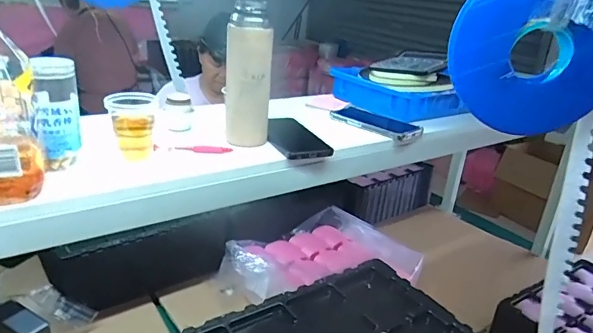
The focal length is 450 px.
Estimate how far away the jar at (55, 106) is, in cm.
56.2
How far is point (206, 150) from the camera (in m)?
0.66
